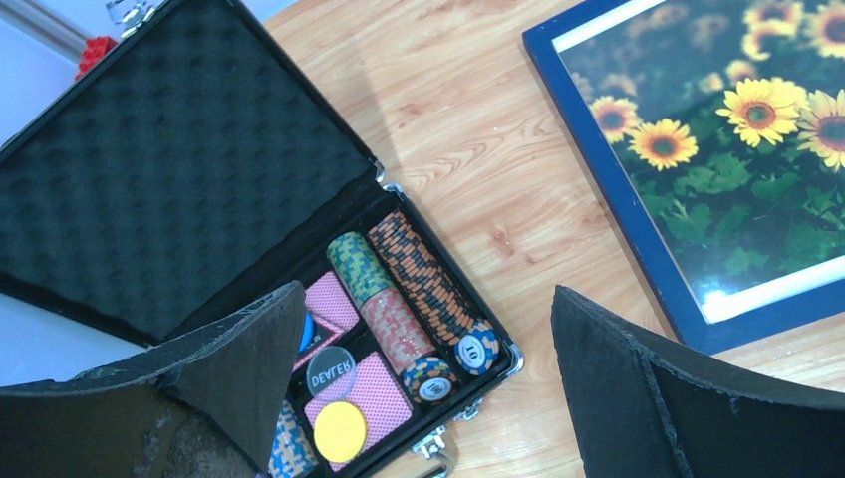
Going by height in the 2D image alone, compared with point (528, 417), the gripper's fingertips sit higher.
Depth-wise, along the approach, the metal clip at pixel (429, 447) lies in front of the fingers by 0.4 in.
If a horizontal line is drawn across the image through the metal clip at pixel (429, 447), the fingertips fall above it.
